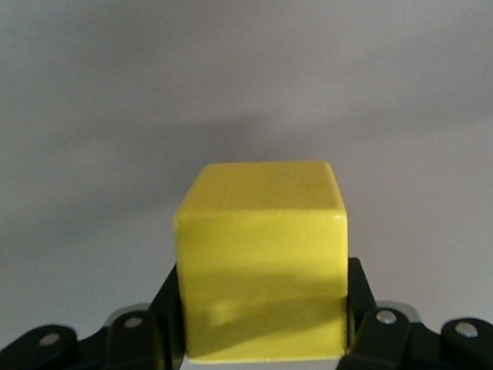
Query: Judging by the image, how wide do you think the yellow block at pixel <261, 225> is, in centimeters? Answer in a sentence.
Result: The width of the yellow block at pixel <261, 225> is 5.1cm.
